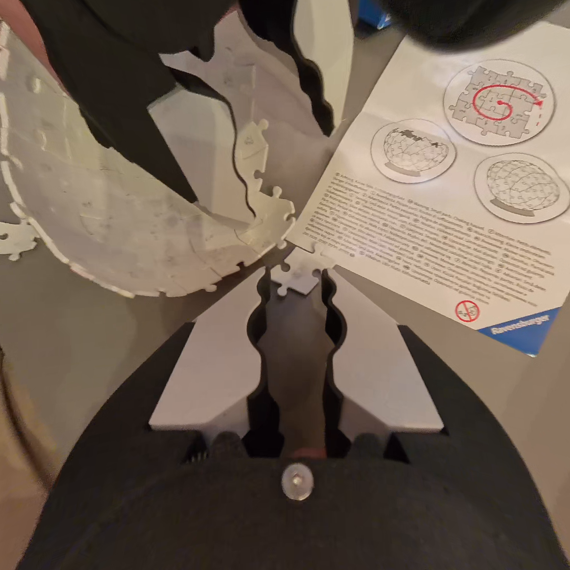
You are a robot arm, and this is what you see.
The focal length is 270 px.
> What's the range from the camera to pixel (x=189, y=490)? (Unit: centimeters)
4.7 cm
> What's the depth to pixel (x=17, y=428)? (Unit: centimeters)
19.2 cm
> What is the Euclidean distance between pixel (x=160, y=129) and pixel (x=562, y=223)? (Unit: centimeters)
20.2 cm
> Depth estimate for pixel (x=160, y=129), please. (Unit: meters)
0.091 m
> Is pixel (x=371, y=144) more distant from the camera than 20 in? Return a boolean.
false
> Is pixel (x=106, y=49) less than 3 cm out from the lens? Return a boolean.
false
